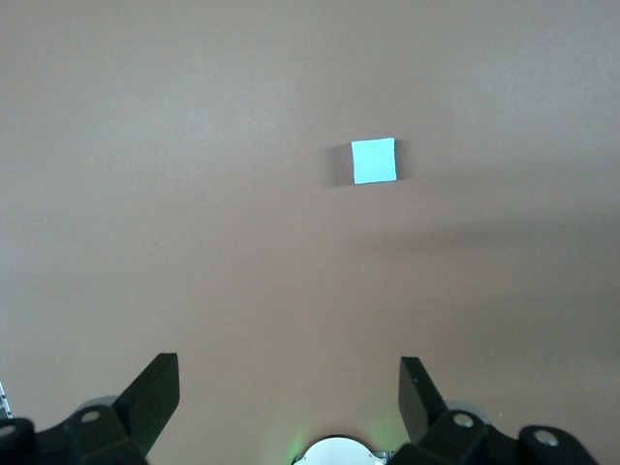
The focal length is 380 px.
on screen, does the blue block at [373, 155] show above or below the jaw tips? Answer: Above.
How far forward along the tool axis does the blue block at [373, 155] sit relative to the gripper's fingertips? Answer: 37.9 centimetres.
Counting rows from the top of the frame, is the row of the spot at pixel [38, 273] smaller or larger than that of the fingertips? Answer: Smaller.
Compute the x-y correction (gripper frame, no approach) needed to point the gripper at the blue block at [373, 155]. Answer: Right by 9.5 centimetres, then up by 14.4 centimetres.
